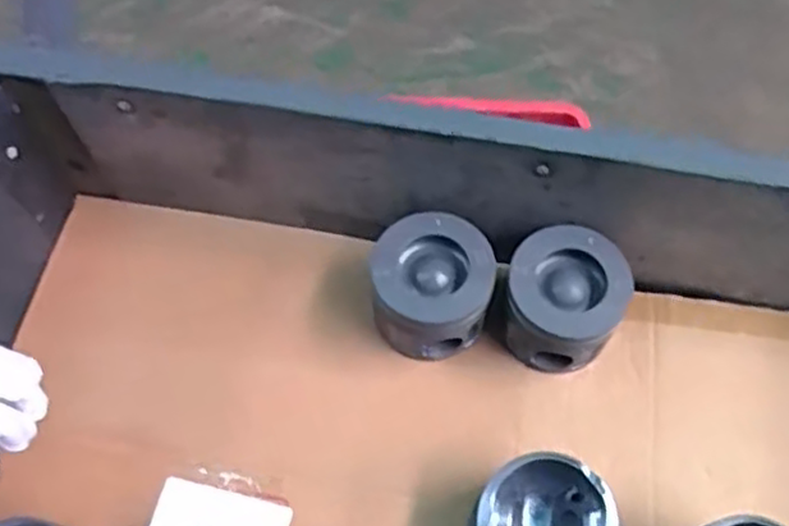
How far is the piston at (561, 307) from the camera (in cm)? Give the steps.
Opposite edges: (566, 225), (566, 372)
Physical size ≈ 10.7 cm
Apparent size = 372 - 225 = 147 px
Focal length ≈ 790 px
Distance = focal length * physical size / apparent size = 790 * 10.7 / 147 = 57.5 cm
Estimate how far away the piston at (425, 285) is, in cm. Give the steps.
Opposite edges: (433, 211), (433, 359)
Physical size ≈ 10.8 cm
Apparent size = 359 - 211 = 148 px
Distance = focal length * physical size / apparent size = 790 * 10.8 / 148 = 57.6 cm
